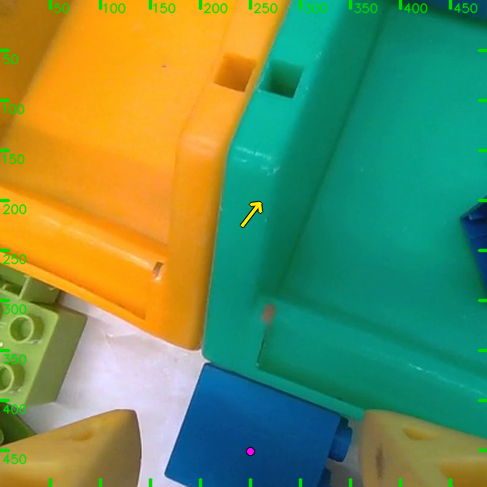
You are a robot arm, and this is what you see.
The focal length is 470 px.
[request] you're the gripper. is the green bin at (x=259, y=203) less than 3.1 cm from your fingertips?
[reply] No
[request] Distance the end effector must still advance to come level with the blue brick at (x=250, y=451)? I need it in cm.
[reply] I'd say 1.8 cm.
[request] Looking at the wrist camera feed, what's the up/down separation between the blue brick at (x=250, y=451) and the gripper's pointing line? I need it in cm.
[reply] Shift 2.5 cm down to line up.
